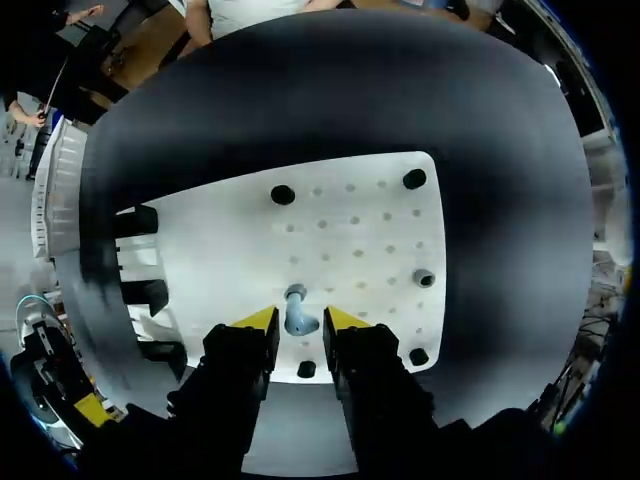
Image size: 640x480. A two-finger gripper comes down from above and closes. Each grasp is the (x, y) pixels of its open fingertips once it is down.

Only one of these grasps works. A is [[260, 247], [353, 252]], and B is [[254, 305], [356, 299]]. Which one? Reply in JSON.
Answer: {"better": "B", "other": "misses"}

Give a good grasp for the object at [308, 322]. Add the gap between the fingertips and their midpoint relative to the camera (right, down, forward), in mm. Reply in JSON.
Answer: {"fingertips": [[285, 321], [319, 281]], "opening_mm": 35, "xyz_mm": [-4, 41, 121]}

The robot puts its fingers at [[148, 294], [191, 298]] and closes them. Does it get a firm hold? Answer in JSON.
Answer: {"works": true}

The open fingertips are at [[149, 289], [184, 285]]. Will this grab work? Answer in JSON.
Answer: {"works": true}

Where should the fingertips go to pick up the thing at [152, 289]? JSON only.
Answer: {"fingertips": [[155, 266], [176, 320]]}

